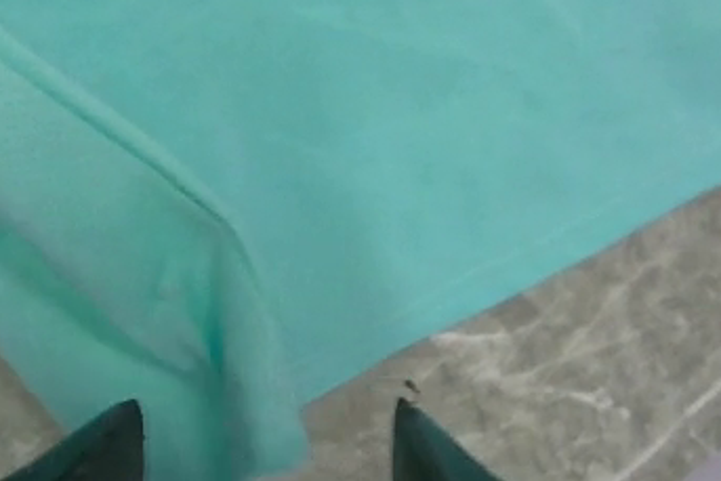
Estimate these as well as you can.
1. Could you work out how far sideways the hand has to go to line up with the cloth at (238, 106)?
left 1.0 centimeters
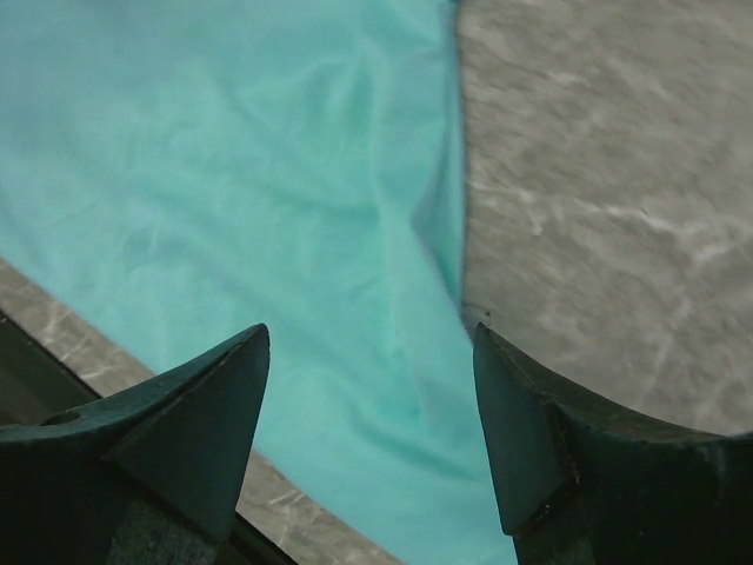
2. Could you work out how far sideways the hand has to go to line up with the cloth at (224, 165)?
left 10.1 centimeters
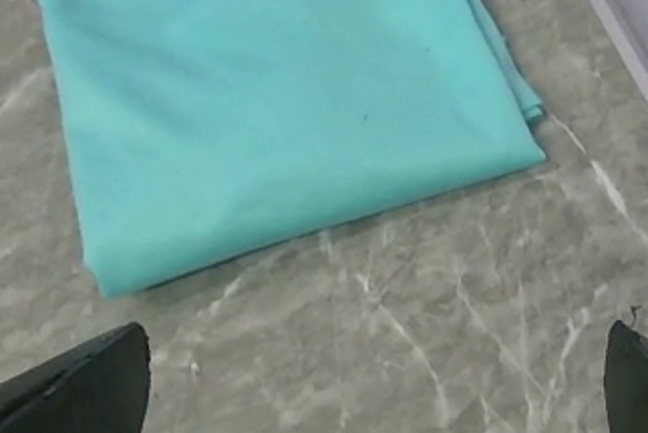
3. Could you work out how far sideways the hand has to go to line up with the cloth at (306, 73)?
left 4.2 centimeters
